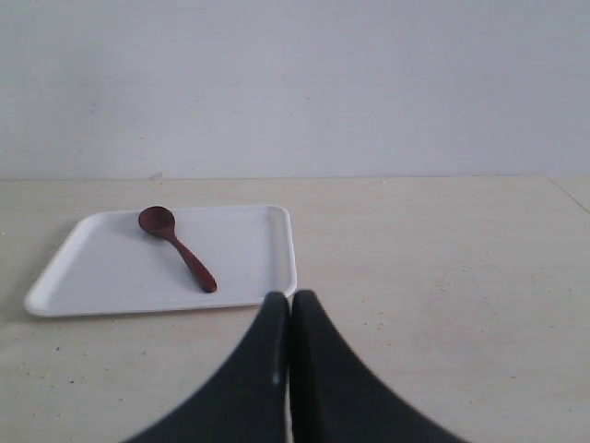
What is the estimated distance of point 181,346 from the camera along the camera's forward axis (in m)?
0.394

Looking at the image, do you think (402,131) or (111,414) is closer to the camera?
(111,414)

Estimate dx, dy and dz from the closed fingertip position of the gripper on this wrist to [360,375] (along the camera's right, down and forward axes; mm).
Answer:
(12, -2, -41)

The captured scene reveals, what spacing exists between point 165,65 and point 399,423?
2.049 feet

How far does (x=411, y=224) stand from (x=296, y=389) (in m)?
0.495

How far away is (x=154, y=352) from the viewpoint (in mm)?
389

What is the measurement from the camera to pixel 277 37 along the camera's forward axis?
60.0cm

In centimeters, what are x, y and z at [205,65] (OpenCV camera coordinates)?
(-11.9, -18.7, 61.8)

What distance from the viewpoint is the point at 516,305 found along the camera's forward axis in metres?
0.435

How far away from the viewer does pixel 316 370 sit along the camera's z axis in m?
0.080

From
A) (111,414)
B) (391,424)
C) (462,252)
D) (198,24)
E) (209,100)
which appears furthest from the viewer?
(209,100)

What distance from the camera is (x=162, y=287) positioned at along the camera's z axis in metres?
0.463

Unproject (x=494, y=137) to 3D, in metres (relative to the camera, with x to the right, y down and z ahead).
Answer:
(0.293, -0.096, 0.666)

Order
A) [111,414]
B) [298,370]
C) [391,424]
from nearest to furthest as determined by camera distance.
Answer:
[391,424] < [298,370] < [111,414]

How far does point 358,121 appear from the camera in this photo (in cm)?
65.6

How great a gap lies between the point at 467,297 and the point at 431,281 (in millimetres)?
38

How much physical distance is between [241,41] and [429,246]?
356 mm

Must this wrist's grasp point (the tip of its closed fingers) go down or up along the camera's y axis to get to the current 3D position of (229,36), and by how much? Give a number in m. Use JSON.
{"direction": "up", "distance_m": 0.250}

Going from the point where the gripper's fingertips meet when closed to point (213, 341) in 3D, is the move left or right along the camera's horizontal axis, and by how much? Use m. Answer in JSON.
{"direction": "left", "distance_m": 0.069}

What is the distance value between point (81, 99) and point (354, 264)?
17.57 inches

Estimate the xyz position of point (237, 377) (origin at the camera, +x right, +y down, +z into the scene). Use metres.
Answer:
(-0.009, 0.029, 0.077)

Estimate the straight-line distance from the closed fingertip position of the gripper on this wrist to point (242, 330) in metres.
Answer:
0.303

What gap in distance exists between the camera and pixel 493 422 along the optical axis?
0.325 m

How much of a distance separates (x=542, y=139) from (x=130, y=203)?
597mm

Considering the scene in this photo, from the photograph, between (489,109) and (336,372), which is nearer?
(336,372)

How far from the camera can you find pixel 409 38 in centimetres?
59.8
